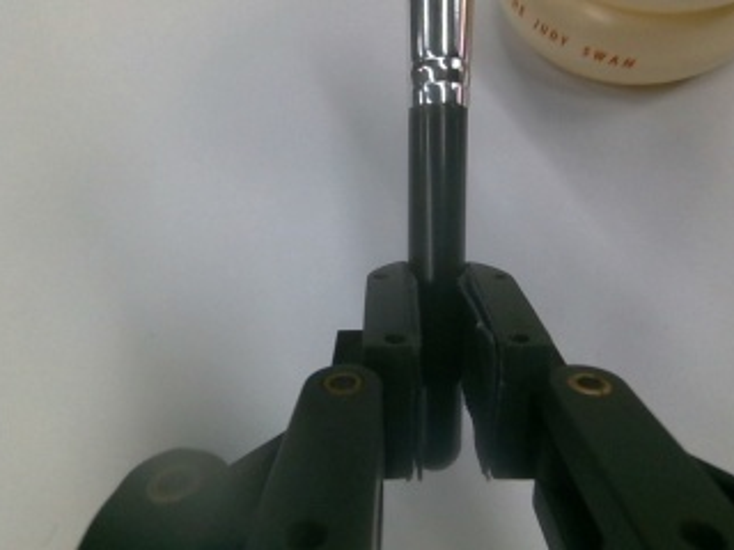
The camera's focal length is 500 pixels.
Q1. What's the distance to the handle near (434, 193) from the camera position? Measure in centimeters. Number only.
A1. 8.4

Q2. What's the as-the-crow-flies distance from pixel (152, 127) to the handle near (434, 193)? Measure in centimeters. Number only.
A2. 16.4

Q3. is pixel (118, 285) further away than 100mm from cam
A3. Yep.

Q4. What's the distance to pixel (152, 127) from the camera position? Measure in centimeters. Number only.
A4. 20.7

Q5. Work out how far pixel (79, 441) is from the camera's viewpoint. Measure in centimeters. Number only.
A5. 16.7

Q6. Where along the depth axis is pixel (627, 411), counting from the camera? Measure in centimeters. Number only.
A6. 6.2

